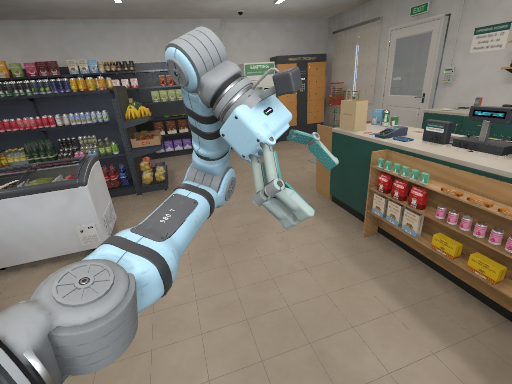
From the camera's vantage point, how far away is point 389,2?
4.687 metres

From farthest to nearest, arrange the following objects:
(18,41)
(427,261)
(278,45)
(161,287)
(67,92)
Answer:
(278,45) > (18,41) > (67,92) > (427,261) > (161,287)

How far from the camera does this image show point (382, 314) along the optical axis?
1712mm

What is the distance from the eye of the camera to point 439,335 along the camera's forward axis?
155.2cm

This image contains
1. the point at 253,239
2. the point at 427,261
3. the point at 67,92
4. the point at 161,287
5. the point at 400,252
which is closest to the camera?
the point at 161,287

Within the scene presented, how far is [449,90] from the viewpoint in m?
3.980

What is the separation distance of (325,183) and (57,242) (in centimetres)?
291.2

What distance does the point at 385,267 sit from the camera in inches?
83.44

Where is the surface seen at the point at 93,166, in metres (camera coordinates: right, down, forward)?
(-1.606, -0.252, 2.603)

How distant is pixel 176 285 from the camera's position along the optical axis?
208.8cm

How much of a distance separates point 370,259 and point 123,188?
339.5 cm

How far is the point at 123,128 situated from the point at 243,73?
122.10 inches

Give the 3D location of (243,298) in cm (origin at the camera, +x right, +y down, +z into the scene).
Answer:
(-9.1, 77.5, 191.7)

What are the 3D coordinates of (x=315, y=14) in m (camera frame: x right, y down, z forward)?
(1.334, -3.980, 5.903)

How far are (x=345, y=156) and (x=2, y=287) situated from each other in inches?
132.29

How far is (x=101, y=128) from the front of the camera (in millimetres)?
3867

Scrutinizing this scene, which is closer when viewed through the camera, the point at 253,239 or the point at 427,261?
the point at 427,261

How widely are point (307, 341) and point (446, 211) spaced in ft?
4.025

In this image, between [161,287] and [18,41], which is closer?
[161,287]

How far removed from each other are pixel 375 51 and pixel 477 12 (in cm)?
180.0

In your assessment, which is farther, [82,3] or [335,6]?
[335,6]

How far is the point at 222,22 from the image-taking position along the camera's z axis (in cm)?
568.1

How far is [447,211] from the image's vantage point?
1.814 metres
